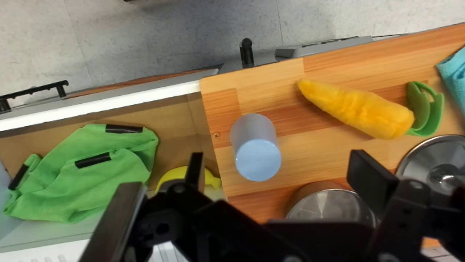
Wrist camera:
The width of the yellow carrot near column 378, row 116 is 3.2 centimetres.
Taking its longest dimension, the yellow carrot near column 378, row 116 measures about 10.1 centimetres.
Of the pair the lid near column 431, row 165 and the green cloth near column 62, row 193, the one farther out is the green cloth.
